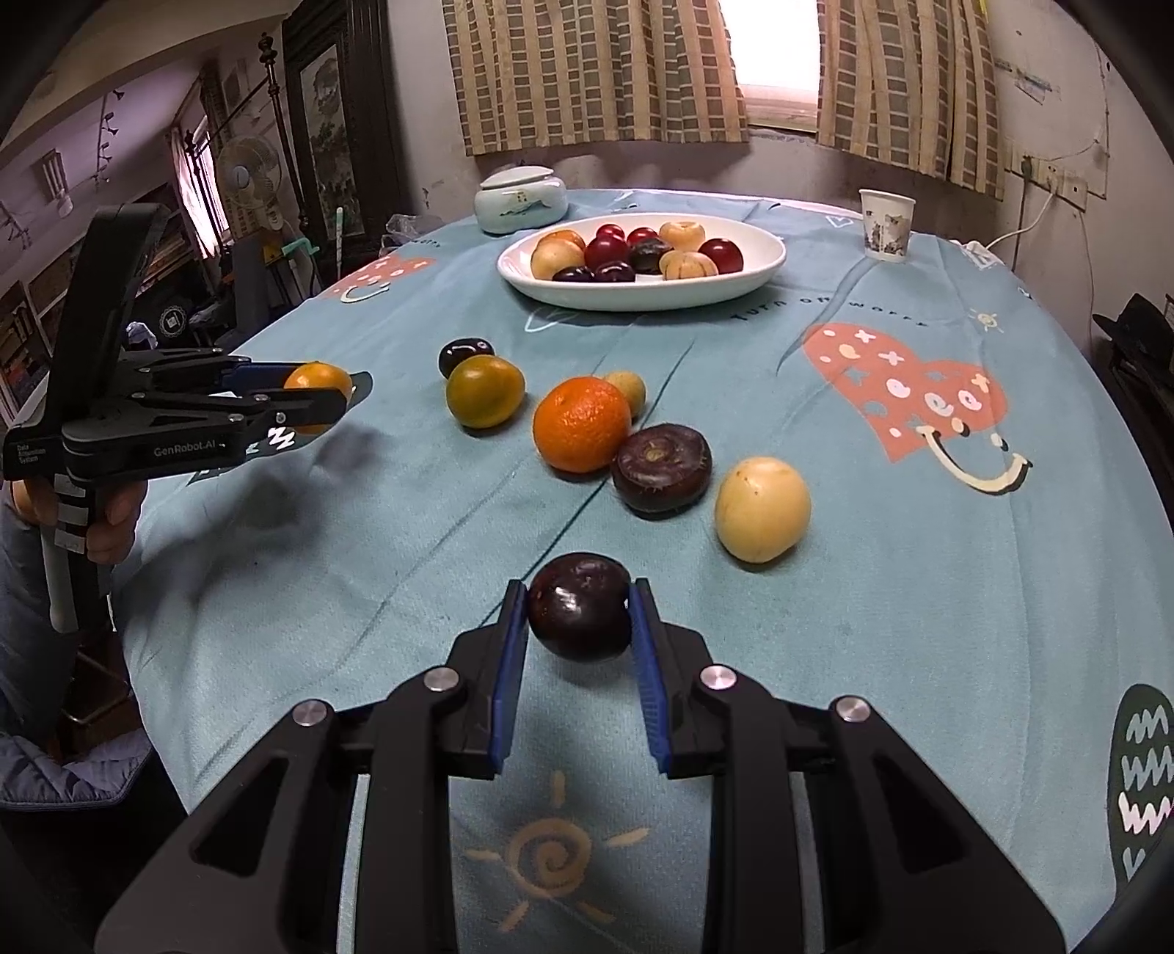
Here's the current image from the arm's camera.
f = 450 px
Query: A scan reads the image's pixels row by row starting from the top. Which does it reach first, the tangerine at column 580, row 422 or the dark brown round fruit at column 577, row 604?
Result: the tangerine
Query: Which of the tangerine at column 580, row 422 or the pale yellow fruit at column 764, row 501 could be slid left, as the camera sees it, without getting any closer to the other?
Result: the tangerine
Query: If a spotlight crossed the photo starting at the right edge, would it light the pale yellow fruit at column 764, row 501 before or after lighting the centre?
Result: before
Query: Suppose the dark purple fruit at column 450, row 352 and the dark brown round fruit at column 577, row 604 were shifted, keeping their distances from the camera, so it looked straight through both. Which would be at the back, the dark brown round fruit at column 577, row 604 or the dark purple fruit at column 450, row 352?
Result: the dark purple fruit
Query: A robot reported the pale yellow fruit at column 764, row 501 as the less distant object compared with the dark purple fruit at column 450, row 352. Was that report accurate?
Result: yes
